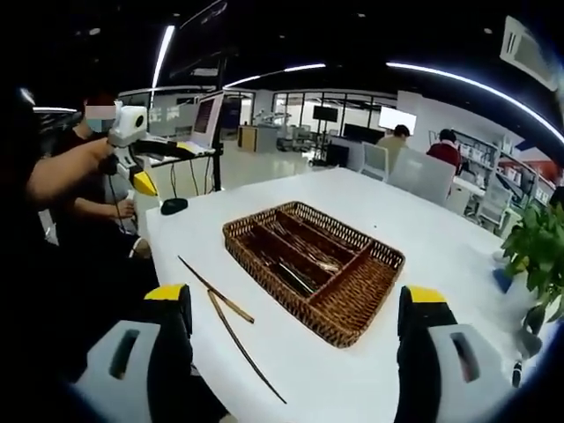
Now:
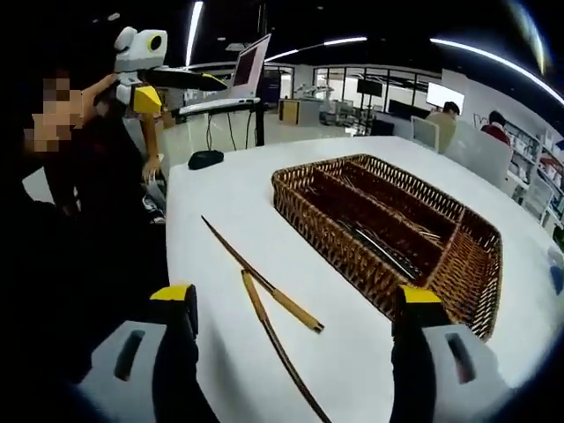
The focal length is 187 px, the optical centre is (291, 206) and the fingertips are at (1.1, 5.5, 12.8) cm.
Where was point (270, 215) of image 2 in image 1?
[223, 254]
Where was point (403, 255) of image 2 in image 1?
[310, 278]
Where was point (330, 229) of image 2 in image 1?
[256, 264]
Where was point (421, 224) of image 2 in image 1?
[331, 255]
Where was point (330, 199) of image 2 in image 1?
[264, 241]
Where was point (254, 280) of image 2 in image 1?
[215, 295]
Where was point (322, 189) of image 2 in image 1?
[258, 234]
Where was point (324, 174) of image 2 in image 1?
[258, 224]
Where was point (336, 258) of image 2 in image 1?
[261, 281]
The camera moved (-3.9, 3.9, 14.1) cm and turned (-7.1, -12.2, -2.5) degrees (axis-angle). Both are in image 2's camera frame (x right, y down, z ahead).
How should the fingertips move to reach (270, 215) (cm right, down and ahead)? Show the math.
Same point in image 1: (223, 254)
Lens distortion: too large to triangulate
Depth by eye ≈ 28.1 cm
Right of the camera = (x − centre x) × depth / focal length = (270 − 291) × 28.1 / 187 = -3.2 cm
Down from the camera = (y − centre y) × depth / focal length = (215 − 206) × 28.1 / 187 = 1.4 cm
From the fingertips = (right, down, depth) − fingertips = (-3.2, 1.4, 28.1) − (1.1, 5.5, 12.8) = (-4.3, -4.1, 15.3) cm
Would the fingertips close on that exact spot? no
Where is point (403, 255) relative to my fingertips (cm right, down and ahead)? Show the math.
Same point in image 1: (310, 278)
Lens distortion: too large to triangulate
Depth by eye ≈ 20.2 cm
Right of the camera ≈ 14.2 cm
Down from the camera ≈ 6.3 cm
From the fingertips = (right, down, depth) − fingertips = (14.2, 6.3, 20.2) − (1.1, 5.5, 12.8) = (13.1, 0.8, 7.4) cm
Would the fingertips close on that exact spot? no
